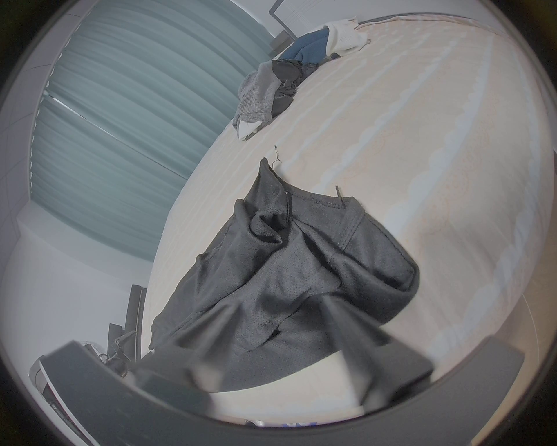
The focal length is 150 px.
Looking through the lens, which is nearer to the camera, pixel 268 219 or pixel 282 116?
pixel 268 219

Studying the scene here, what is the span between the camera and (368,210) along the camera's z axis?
0.10 metres

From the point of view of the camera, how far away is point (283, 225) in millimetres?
141

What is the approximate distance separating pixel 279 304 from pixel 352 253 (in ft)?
0.20

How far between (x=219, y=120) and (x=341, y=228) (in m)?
1.64

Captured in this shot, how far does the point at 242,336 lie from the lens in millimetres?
106

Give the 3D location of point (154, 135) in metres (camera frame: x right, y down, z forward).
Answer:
(-1.210, -0.860, 1.081)

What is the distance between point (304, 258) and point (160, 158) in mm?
1827

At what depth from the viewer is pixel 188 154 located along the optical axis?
133.8 cm

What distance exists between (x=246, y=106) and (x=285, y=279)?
14.96 inches

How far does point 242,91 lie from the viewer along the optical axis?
1.117 feet

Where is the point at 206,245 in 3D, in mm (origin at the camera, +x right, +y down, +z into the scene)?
(-139, 43, 276)

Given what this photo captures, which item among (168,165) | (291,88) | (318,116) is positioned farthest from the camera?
(168,165)

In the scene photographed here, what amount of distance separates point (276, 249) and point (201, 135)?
5.381 feet

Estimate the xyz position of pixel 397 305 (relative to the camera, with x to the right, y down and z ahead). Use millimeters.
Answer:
(64, 44, 61)

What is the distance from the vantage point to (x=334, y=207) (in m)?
0.12

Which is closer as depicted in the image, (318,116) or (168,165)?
(318,116)

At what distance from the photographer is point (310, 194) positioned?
5.76 inches

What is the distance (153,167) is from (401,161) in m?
1.93

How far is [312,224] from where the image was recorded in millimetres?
128

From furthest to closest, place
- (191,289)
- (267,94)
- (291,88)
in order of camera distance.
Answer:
1. (291,88)
2. (267,94)
3. (191,289)

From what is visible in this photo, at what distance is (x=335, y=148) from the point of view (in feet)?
0.49

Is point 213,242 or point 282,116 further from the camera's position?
point 282,116
